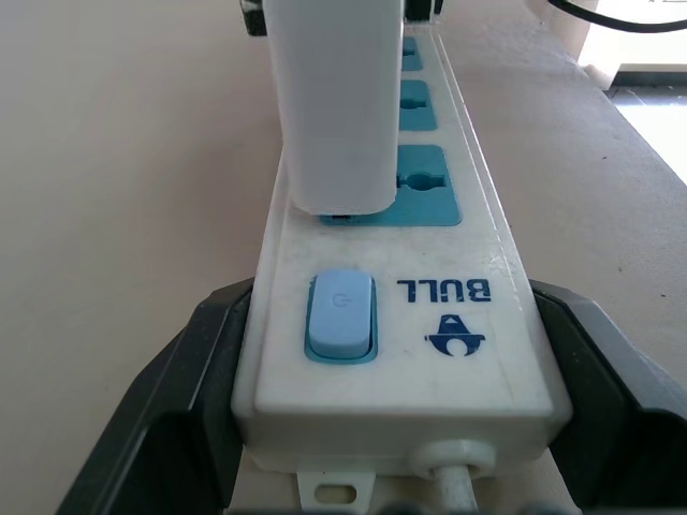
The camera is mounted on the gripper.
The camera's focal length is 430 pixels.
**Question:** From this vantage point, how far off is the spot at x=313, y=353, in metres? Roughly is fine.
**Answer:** approximately 0.07 m

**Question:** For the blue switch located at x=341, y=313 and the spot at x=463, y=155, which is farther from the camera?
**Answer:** the spot at x=463, y=155

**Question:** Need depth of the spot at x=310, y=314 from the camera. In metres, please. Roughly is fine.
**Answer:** approximately 0.08 m

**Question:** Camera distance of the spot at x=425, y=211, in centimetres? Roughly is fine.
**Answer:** approximately 10 cm

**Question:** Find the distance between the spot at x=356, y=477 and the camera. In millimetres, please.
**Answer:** approximately 87 mm

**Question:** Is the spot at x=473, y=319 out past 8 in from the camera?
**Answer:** no

